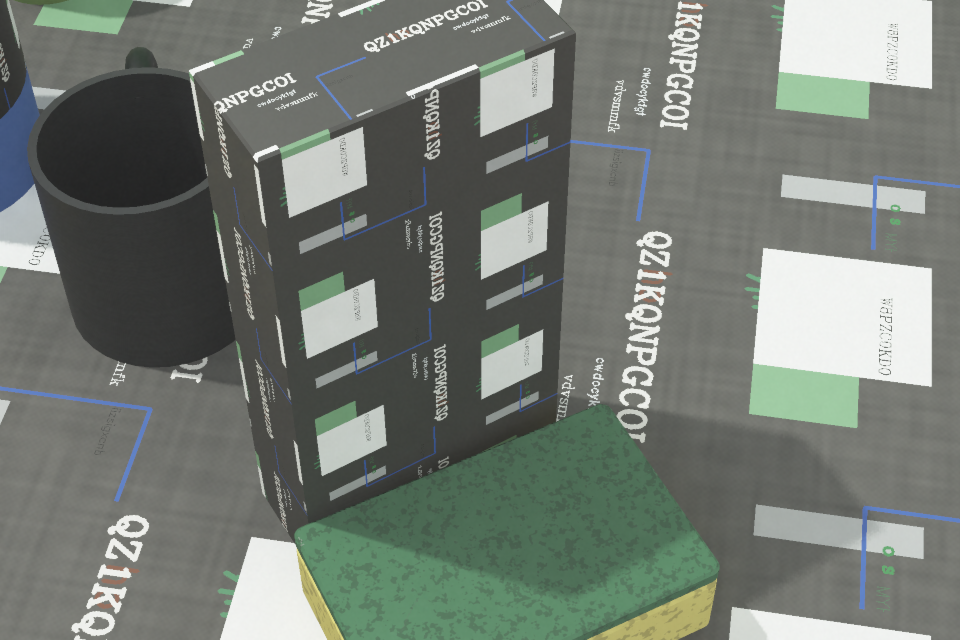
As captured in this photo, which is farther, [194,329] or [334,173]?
[194,329]

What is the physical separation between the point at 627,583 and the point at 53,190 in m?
0.220

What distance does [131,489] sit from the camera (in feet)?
1.854

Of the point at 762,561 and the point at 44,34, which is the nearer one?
the point at 762,561

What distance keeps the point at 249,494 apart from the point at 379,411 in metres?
0.086

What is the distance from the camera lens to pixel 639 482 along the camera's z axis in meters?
0.526

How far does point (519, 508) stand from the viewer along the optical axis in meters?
0.520

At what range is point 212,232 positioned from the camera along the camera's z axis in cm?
56.2

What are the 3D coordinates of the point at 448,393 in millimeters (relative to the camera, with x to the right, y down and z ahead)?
(-9, 22, 512)

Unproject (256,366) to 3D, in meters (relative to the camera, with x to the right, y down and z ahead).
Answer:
(-0.064, 0.013, 0.493)

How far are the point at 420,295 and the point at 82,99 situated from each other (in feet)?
0.574

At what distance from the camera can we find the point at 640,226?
642 mm

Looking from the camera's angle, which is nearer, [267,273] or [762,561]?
[267,273]

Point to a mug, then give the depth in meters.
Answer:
(140, 255), 0.555 meters

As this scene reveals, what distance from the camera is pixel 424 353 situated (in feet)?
1.612

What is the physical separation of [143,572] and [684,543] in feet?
0.564

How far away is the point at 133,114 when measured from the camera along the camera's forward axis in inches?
23.47

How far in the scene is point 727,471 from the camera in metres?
0.569

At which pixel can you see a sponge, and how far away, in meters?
(516, 548), 0.511 meters
